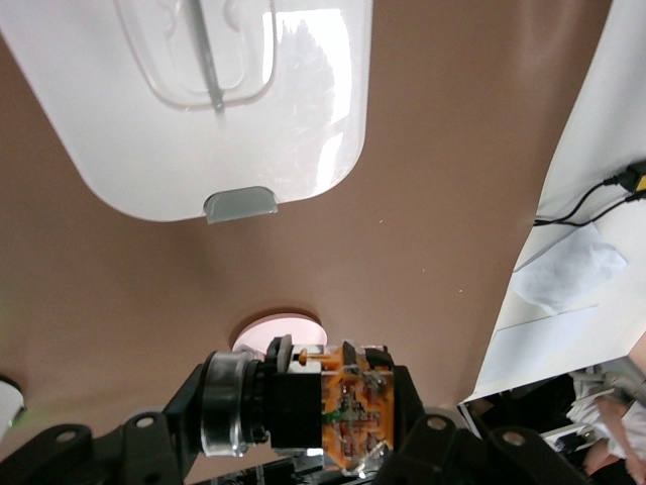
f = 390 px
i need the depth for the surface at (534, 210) 69.1cm
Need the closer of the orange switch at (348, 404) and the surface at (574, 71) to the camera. The orange switch at (348, 404)
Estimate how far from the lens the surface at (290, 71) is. 29.0cm
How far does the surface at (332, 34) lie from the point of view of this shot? 28.1cm
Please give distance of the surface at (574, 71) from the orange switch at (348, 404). 58.5cm
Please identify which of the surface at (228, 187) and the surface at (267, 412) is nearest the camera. The surface at (267, 412)
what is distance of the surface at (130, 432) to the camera 10.7cm
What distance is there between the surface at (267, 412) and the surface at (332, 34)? 25.9cm
